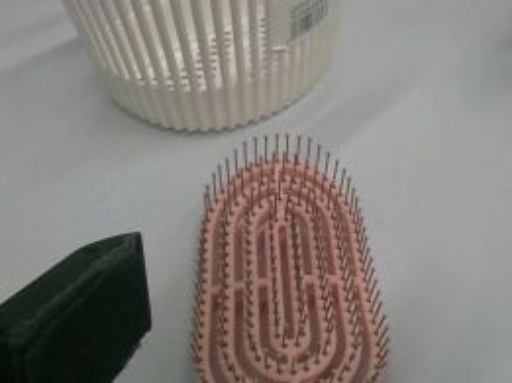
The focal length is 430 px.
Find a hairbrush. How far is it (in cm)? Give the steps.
Position in the image: (287, 323)
Edge pixels: (197, 295), (379, 295)
Size in the image = 379 - 197 = 182 px
Actual size ≈ 7.7 cm
Depth = focal length · actual size / size in the image = 430 · 7.7 / 182 = 18.2 cm
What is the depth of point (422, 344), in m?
0.174
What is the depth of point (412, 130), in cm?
25.1
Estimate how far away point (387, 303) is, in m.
0.184
